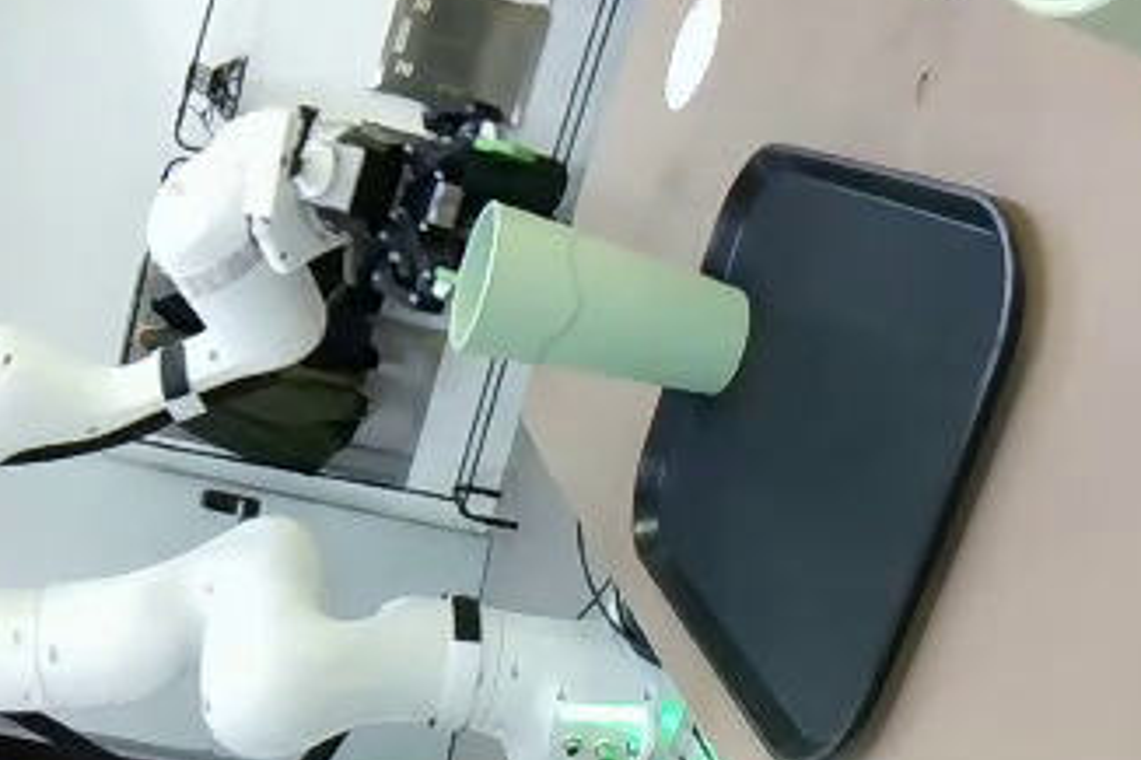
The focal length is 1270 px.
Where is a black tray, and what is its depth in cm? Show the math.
Location: (803, 488)
Edges: (736, 698), (903, 177)
Apparent size = √((903 - 736)² + (698 - 177)²) = 547 px
Actual size ≈ 26.6 cm
Depth = focal length · actual size / apparent size = 1270 · 26.6 / 547 = 61.8 cm
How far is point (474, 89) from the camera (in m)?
4.113
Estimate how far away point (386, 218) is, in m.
0.862
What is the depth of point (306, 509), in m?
4.510
